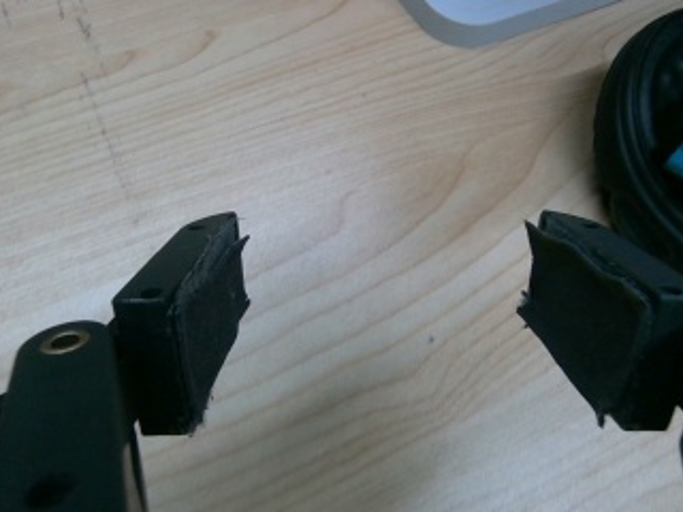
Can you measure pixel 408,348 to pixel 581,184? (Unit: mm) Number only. 98
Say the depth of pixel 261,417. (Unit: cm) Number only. 13.2
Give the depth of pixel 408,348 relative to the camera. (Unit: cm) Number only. 14.4
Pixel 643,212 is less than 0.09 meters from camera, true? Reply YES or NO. NO
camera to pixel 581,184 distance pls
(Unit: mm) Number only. 177
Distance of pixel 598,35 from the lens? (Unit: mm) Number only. 217
